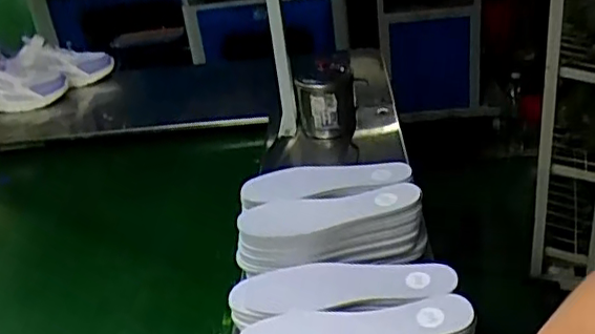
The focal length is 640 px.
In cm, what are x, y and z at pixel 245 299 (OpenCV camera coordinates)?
(-5.6, 14.3, 68.9)

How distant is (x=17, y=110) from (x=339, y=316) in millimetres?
1034

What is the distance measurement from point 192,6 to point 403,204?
1.88 metres

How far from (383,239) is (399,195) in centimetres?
5.6

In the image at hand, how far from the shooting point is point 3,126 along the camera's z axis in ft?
4.38

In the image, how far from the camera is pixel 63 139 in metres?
1.35

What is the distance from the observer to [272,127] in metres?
1.23

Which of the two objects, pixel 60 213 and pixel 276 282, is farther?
pixel 60 213

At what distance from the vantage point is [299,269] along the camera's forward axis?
71.2 cm

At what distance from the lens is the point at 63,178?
53.02 inches

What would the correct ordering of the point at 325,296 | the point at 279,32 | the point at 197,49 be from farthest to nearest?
1. the point at 197,49
2. the point at 279,32
3. the point at 325,296

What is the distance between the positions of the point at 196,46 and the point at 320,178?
171.4cm

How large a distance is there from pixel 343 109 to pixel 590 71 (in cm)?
67.0

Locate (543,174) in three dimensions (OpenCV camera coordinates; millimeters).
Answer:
(657, 21, 1682)

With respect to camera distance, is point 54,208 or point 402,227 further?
point 54,208

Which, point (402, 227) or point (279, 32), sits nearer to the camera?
point (402, 227)

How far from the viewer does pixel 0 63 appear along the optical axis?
142.1 centimetres

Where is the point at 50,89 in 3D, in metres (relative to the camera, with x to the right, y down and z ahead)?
(-0.541, -0.169, 1.409)

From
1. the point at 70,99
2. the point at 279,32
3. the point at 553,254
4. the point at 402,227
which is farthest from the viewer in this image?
the point at 553,254

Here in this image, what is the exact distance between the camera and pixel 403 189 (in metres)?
0.77

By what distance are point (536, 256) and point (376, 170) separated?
3.722 ft

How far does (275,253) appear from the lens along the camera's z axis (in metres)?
0.74

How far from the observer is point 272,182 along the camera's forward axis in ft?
2.69
